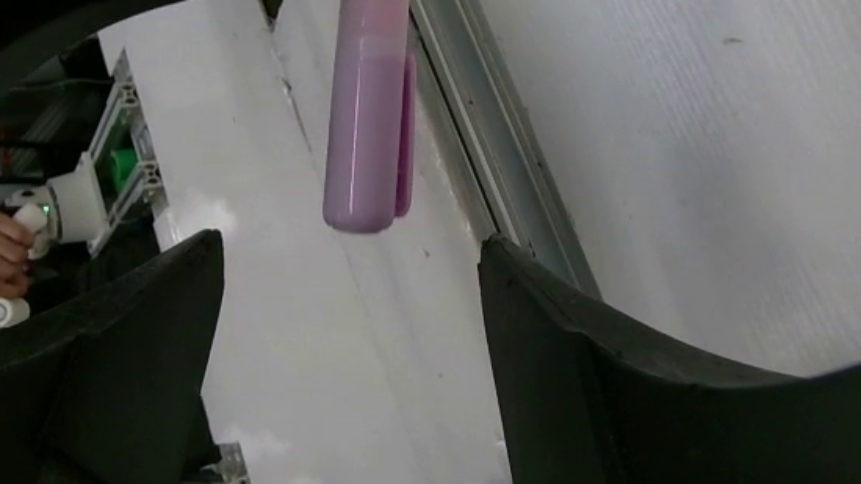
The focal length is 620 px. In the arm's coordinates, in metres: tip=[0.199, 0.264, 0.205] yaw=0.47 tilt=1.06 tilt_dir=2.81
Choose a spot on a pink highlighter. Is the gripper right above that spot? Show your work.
Pink highlighter: pixel (371, 122)
Spot straight below the gripper: (702, 158)
Offset right in the image ≈ 0.006 m (measured in the arm's xy plane; from this camera angle, the point appears left of the landing spot)
Offset up in the image ≈ 0.030 m
Image right, in the arm's axes = (cos(yaw), sin(yaw)) = (cos(0.47), sin(0.47)) = (0.892, 0.453)
Image up, in the arm's axes = (-sin(yaw), cos(yaw)) = (-0.453, 0.892)
Move = offset right × image right + offset up × image up = 0.006 × (0.892, 0.453) + 0.030 × (-0.453, 0.892) = (-0.008, 0.029) m
Target = tip + move = (0.199, 0.264) + (-0.008, 0.029) = (0.191, 0.293) m
Length of the move = √((-0.008)² + 0.029²) = 0.030 m
Lined up (within 0.02 m)? 0.030 ≥ 0.02, so no
